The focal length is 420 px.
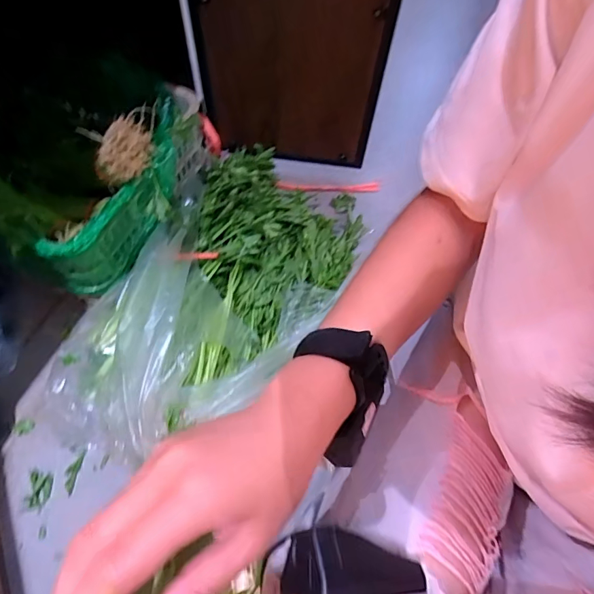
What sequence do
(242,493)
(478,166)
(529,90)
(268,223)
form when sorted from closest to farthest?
(242,493)
(529,90)
(478,166)
(268,223)

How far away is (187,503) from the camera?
0.18 m

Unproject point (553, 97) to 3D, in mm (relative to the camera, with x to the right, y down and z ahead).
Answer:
(130, -101, 214)

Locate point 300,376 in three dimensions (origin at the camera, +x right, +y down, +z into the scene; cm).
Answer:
(0.2, 5.0, 26.4)

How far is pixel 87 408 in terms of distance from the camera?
634 millimetres

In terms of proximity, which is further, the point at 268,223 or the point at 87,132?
the point at 268,223

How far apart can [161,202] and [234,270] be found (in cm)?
19.7

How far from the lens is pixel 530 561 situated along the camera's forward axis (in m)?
0.34

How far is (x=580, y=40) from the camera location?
0.20 metres

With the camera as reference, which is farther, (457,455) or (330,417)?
(457,455)

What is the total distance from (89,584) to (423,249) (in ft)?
0.90

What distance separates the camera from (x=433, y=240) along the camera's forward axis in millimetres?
314

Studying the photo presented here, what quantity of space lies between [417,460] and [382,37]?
70.8 cm

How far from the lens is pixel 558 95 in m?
0.21

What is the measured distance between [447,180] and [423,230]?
39 millimetres

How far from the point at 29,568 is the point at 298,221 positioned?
0.75 m

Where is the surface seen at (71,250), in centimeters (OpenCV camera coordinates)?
(-34.1, -7.0, 63.7)

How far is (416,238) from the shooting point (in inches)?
12.70

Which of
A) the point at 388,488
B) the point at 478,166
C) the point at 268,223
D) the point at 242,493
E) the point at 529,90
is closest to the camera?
the point at 242,493

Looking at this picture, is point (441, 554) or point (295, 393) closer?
point (295, 393)

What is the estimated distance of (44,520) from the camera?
66.8 cm

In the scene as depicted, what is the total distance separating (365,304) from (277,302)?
0.51 m

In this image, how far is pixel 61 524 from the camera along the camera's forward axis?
26.17 inches
